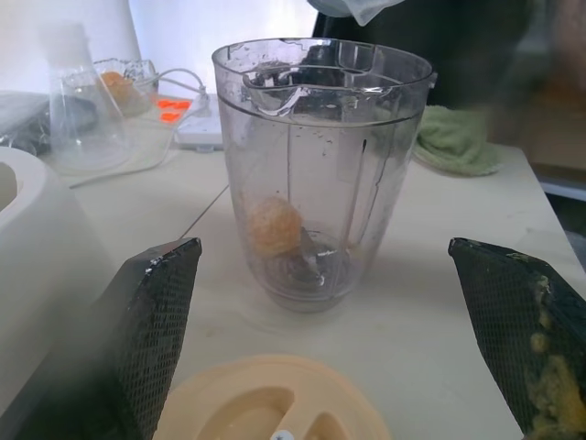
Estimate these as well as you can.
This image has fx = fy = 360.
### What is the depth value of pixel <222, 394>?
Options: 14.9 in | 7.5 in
7.5 in

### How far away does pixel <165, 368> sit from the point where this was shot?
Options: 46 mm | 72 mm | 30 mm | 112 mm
72 mm

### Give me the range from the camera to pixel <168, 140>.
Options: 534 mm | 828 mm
534 mm

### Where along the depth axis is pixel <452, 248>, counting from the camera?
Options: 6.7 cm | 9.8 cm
9.8 cm

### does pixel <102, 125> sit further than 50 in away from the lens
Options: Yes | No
No

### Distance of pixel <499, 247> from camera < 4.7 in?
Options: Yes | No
Yes

